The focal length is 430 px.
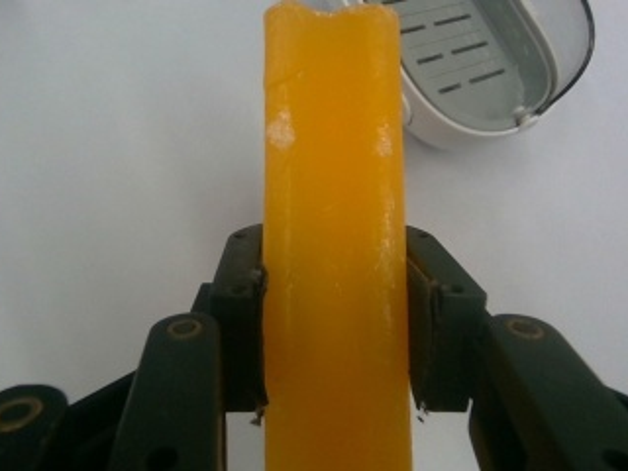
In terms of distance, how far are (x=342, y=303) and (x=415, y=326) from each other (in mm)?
14

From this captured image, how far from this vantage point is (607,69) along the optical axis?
24.7cm

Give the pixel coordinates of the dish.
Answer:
[495,67]

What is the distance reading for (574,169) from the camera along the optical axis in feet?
0.766

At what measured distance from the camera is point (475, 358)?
0.245ft

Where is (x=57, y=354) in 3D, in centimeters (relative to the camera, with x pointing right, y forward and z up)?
(-12.0, 19.3, -5.6)

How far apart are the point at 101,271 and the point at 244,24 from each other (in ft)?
0.494

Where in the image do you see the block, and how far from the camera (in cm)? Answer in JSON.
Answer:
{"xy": [334, 244], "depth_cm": 8.4}

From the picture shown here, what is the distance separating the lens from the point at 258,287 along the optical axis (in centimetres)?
7.8

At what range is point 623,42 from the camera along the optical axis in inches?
9.92

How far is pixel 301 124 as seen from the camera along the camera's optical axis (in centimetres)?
8.6

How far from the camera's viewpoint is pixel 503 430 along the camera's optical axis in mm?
64

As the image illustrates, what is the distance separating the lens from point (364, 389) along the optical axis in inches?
3.20

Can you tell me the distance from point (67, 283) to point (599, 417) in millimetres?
211

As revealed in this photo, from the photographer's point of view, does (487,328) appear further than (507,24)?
No

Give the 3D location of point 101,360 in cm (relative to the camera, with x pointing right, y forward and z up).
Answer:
(-10.0, 19.5, -5.9)

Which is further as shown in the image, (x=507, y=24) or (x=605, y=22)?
(x=605, y=22)

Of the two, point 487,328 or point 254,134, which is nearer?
point 487,328
